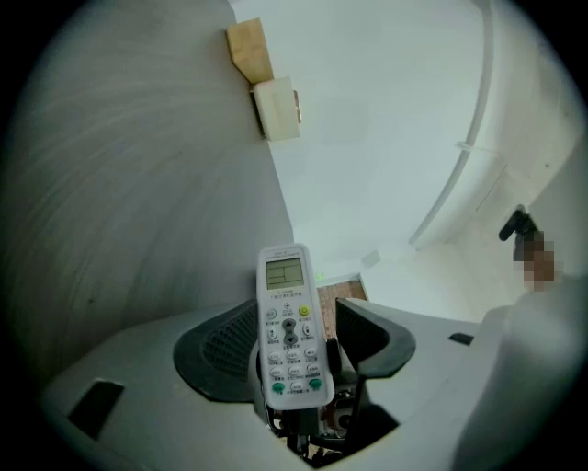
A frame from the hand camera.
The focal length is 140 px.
The range from the camera to the remote control at (292,322) is 9 cm.
The range from the camera to the surface at (234,289) is 15 cm.
The surface at (334,177) sits 70 cm from the camera.
From the viewpoint of this photo, the surface at (170,250) is 8 cm away.
From where the picture was taken, the surface at (283,286) is about 10 cm away.
Relative to the camera, the surface at (314,235) sits at a depth of 108 cm.
The vector from the remote control at (292,322) to the surface at (314,235) has a length of 100 cm.
The surface at (332,126) appears at a camera distance of 50 cm.
